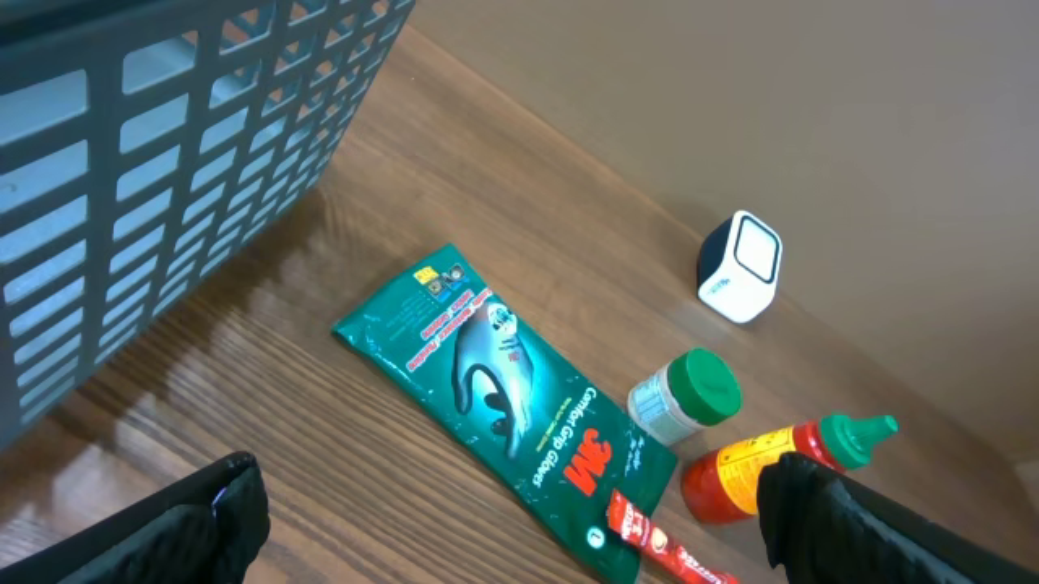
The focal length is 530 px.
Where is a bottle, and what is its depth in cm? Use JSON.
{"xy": [687, 398], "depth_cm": 44.4}
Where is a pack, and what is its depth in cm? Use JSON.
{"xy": [439, 331], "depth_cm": 41.3}
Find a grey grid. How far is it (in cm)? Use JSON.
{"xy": [81, 331], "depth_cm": 23.9}
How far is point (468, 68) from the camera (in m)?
0.71
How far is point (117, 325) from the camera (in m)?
0.27
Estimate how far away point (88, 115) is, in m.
0.15
